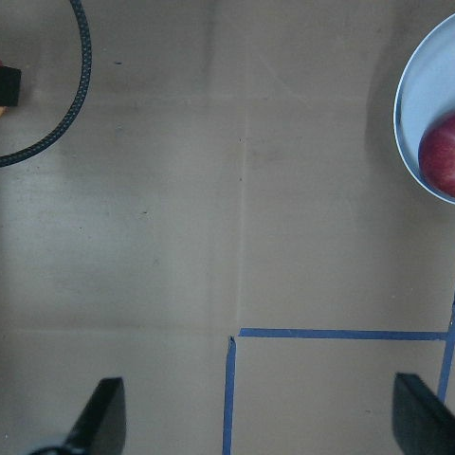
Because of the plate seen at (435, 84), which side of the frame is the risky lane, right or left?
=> right
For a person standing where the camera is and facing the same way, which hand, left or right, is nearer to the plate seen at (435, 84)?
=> right
